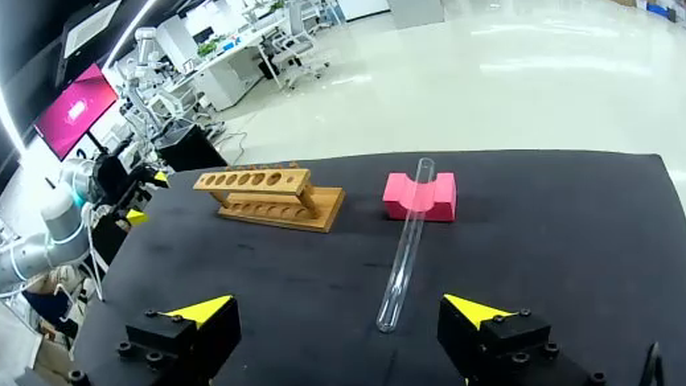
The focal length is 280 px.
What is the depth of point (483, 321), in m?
0.072
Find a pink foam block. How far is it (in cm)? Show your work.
Location: (435, 198)
Endpoints: (382, 197), (455, 197)
Apparent size = 455 − 382 = 73 px
Real size ≈ 8.2 cm
Depth = focal length × real size ÷ apparent size = 280 × 8.2 ÷ 73 = 31.5 cm
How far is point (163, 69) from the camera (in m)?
2.572
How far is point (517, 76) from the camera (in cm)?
175.5
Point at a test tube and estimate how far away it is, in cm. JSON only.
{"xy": [406, 254], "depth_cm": 29.6}
